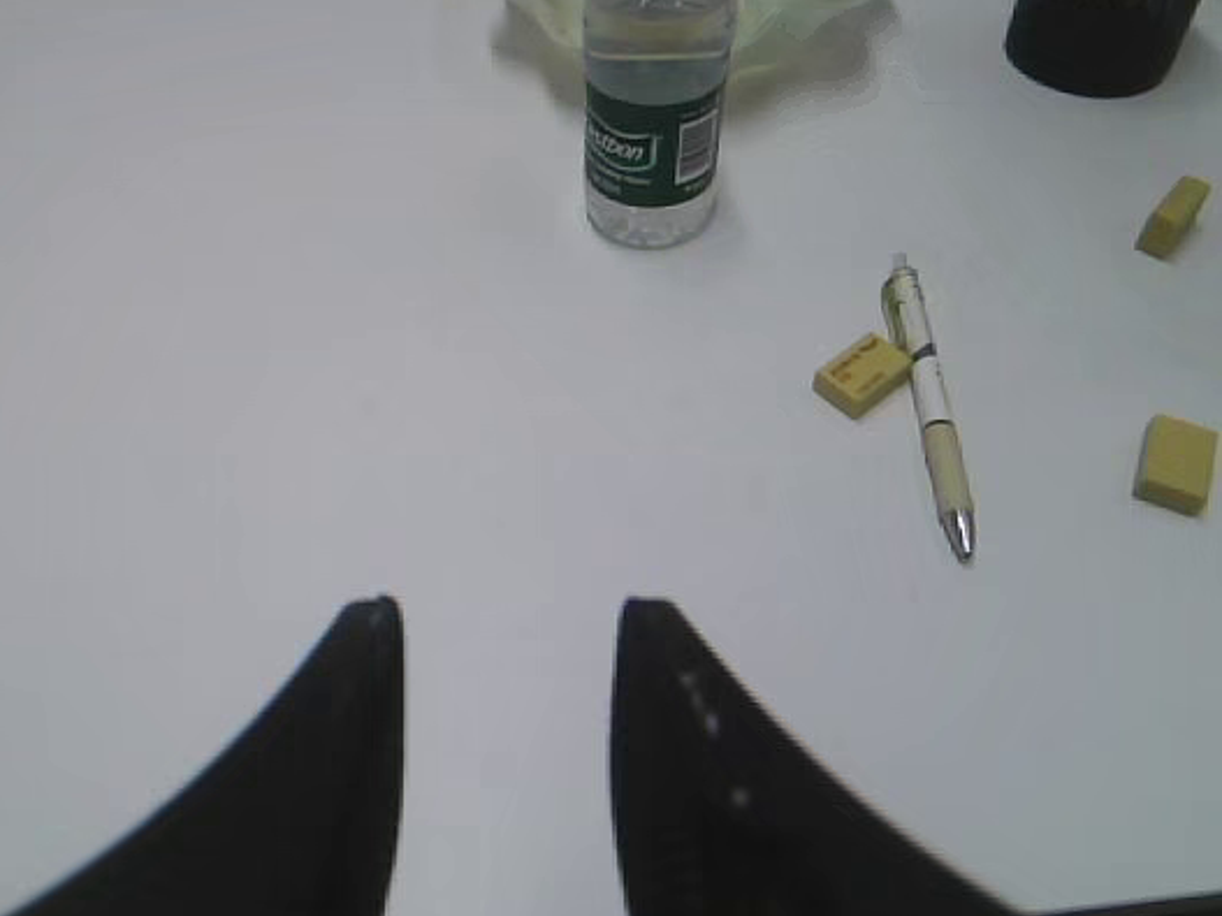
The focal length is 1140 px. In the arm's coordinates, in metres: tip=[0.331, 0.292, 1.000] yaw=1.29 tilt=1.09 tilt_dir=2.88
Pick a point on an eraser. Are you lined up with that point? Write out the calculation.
Eraser: pixel (875, 365)
Spot straight below the gripper: below the picture
Offset right in the picture: about 0.138 m
Offset up in the picture: about 0.240 m
Picture right, in the arm's axes = (cos(yaw), sin(yaw)) = (cos(1.29), sin(1.29)) = (0.277, 0.961)
Picture up, in the arm's axes = (-sin(yaw), cos(yaw)) = (-0.961, 0.277)
Move = offset right * picture right + offset up * picture up = 0.138 * (0.277, 0.961) + 0.240 * (-0.961, 0.277) = (-0.192, 0.199) m
Goal = tip + move = (0.331, 0.292) + (-0.192, 0.199) = (0.139, 0.491) m
Distance to move = sqrt((-0.192)^2 + 0.199^2) = 0.277 m
Lined up (within 0.02 m)? 0.277 >= 0.02, so no
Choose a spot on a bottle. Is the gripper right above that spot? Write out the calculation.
Bottle: pixel (662, 1)
Spot straight below the gripper: below the picture
Offset right in the picture: about 0.058 m
Offset up in the picture: about 0.333 m
Picture right, in the arm's axes = (cos(yaw), sin(yaw)) = (cos(1.29), sin(1.29)) = (0.277, 0.961)
Picture up, in the arm's axes = (-sin(yaw), cos(yaw)) = (-0.961, 0.277)
Move = offset right * picture right + offset up * picture up = 0.058 * (0.277, 0.961) + 0.333 * (-0.961, 0.277) = (-0.304, 0.148) m
Goal = tip + move = (0.331, 0.292) + (-0.304, 0.148) = (0.027, 0.440) m
Distance to move = sqrt((-0.304)^2 + 0.148^2) = 0.338 m
Lined up (within 0.02 m)? 0.338 >= 0.02, so no
